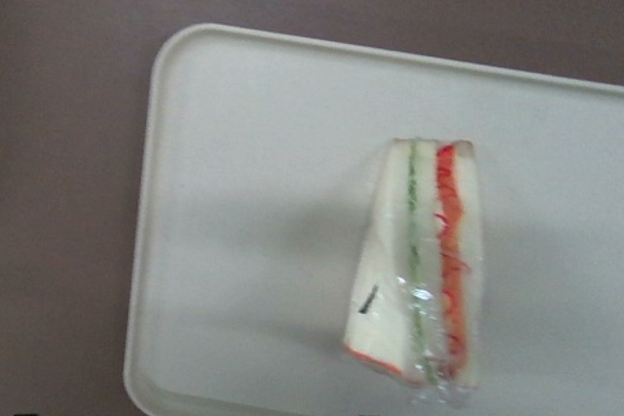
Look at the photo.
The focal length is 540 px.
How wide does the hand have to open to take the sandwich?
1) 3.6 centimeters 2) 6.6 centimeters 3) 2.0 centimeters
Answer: 2)
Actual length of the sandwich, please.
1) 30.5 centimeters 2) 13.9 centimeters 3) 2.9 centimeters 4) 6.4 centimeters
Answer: 2)
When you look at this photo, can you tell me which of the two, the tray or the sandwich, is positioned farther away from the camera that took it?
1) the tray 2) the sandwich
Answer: 1)
